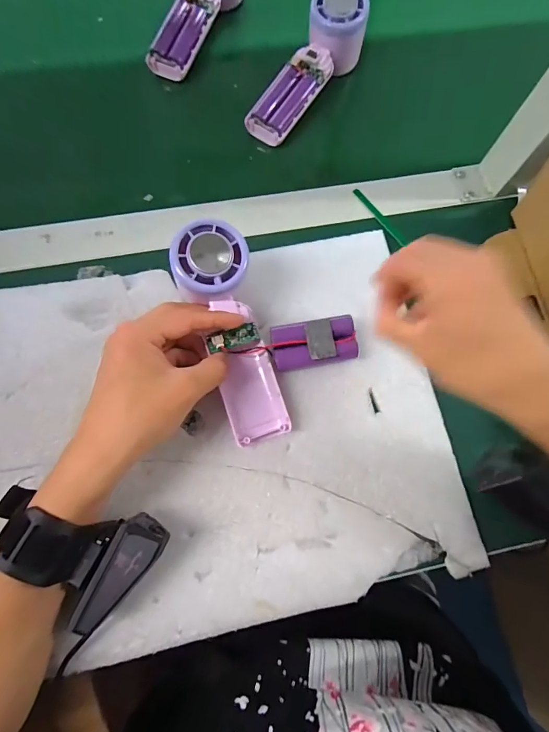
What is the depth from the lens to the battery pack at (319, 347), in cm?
31.2
